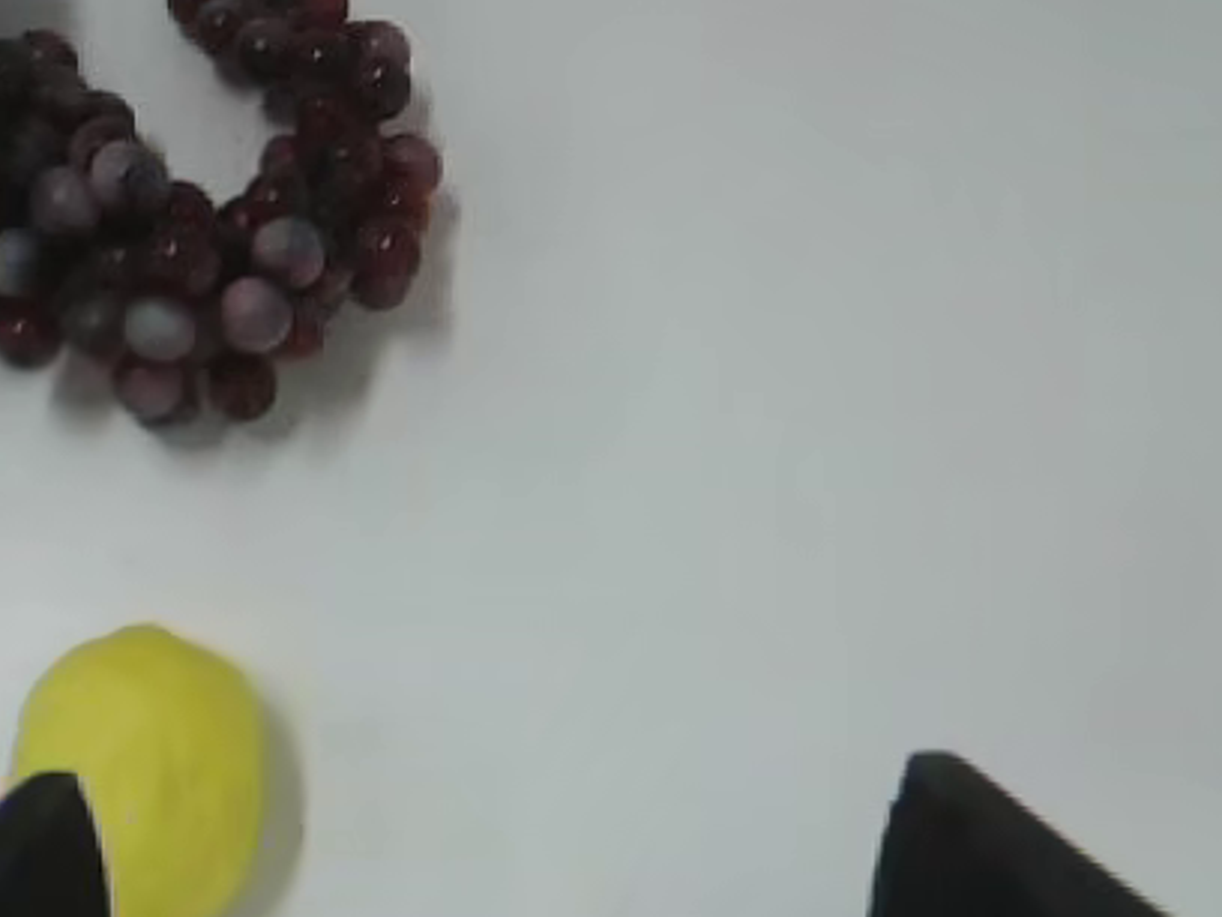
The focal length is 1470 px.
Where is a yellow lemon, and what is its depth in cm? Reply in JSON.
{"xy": [145, 714], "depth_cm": 33.4}
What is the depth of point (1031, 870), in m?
0.100
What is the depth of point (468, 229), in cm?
43.0
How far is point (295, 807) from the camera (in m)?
0.389
